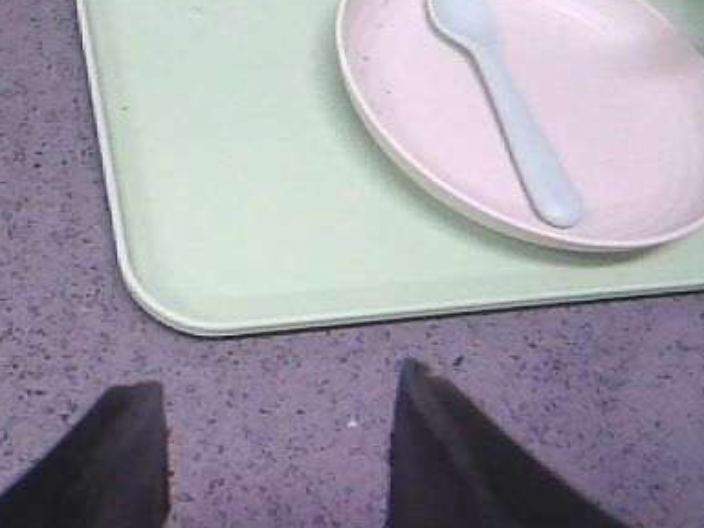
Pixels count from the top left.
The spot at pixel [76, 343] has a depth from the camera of 31.0 centimeters.
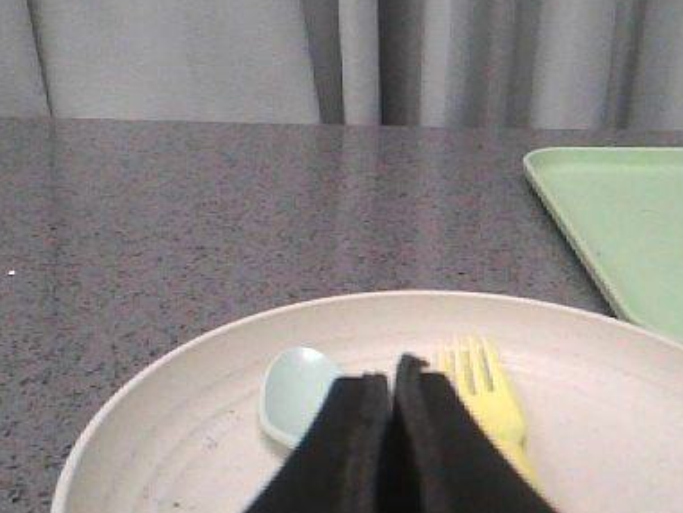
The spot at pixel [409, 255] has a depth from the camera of 42.2 centimeters.
